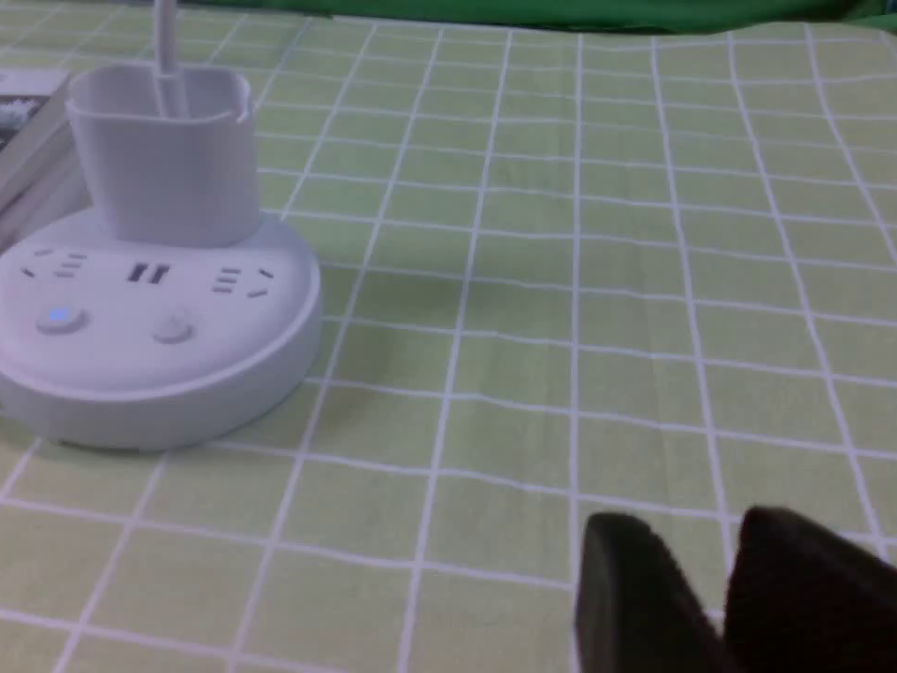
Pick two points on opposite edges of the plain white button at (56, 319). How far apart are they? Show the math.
Actual size ≈ 1.8 cm
Edge pixels: (36, 321), (87, 317)
Apparent size = √((87 - 36)² + (321 - 317)²) = 51 px
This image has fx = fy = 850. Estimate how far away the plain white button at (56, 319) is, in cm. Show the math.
Depth = focal length × actual size / apparent size = 850 × 1.8 / 51 = 30.0 cm
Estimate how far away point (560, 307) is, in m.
0.37
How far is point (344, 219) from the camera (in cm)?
41.9
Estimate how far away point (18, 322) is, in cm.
30.9
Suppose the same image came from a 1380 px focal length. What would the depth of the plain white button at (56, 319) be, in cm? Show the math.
Depth = focal length × actual size / apparent size = 1380 × 1.8 / 51 = 48.7 cm
